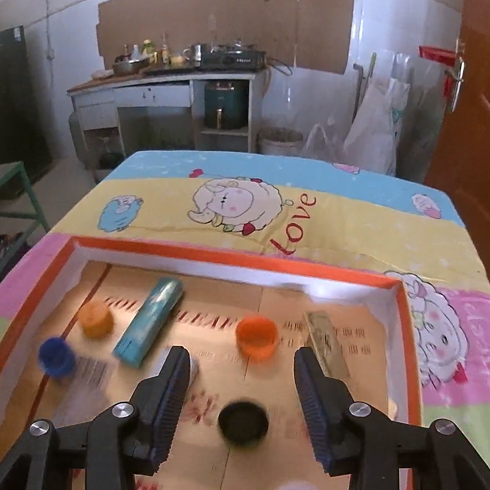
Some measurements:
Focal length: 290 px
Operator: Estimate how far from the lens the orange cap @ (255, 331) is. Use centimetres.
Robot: 20.0 centimetres
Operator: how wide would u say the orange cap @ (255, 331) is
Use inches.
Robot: 1.1 inches
